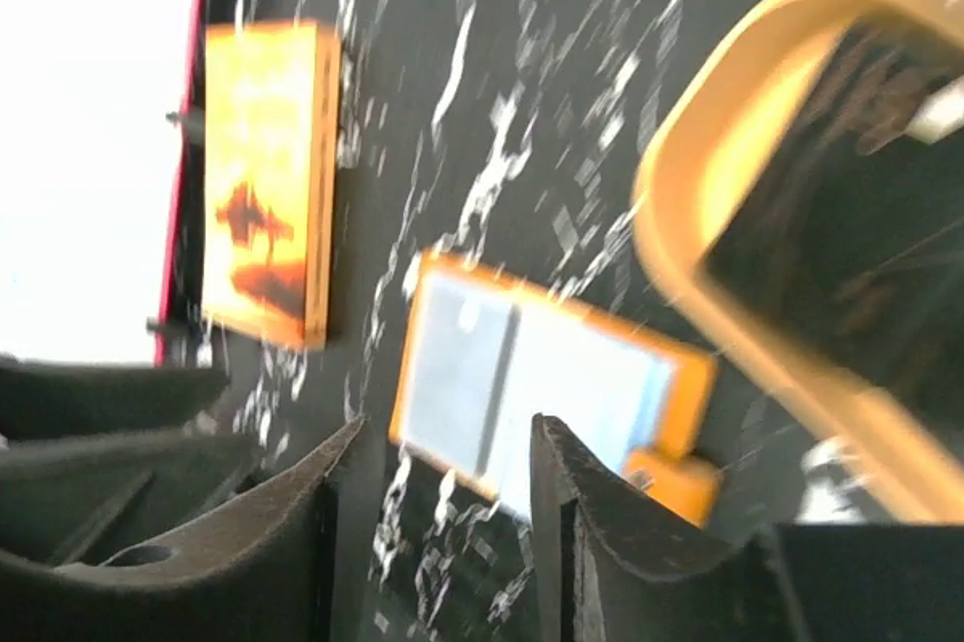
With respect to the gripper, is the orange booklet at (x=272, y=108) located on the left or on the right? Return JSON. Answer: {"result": "left"}
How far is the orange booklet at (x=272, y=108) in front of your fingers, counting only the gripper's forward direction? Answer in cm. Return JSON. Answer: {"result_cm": 27.6}
